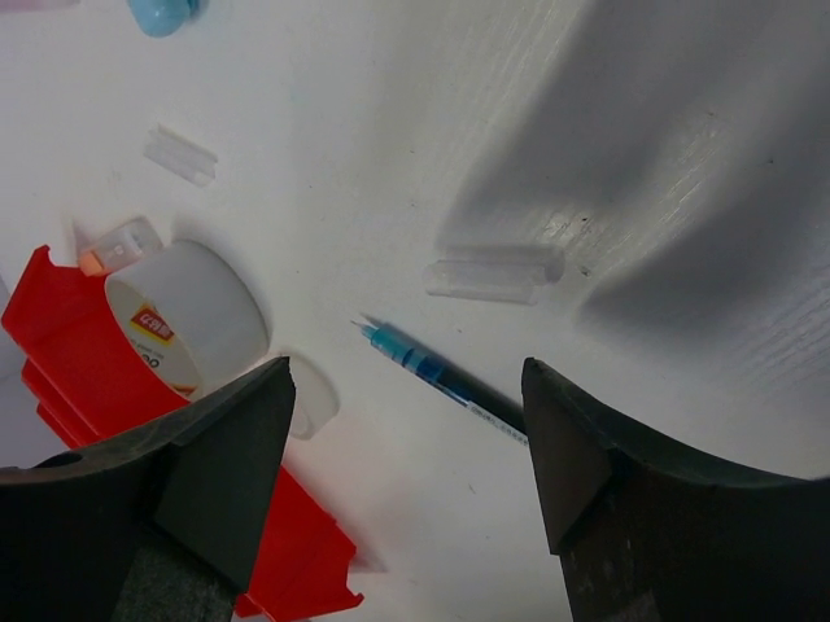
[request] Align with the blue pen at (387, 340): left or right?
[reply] left
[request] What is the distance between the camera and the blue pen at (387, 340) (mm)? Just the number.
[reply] 219
